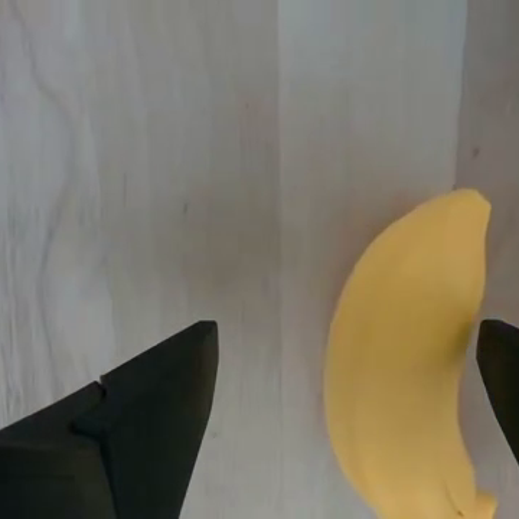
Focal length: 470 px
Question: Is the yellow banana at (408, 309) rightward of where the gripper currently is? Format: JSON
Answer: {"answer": true}

